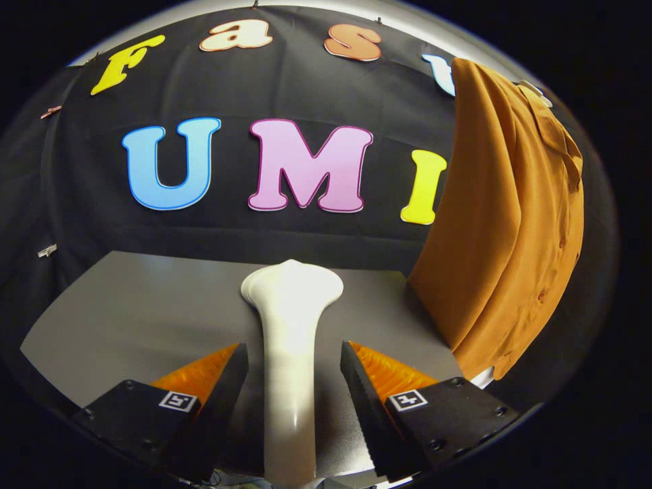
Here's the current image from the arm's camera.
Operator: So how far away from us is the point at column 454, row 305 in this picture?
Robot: The depth is 20.4 cm.
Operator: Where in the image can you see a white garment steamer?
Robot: column 291, row 339
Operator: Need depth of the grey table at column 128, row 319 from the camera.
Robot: It's 16.5 cm away.
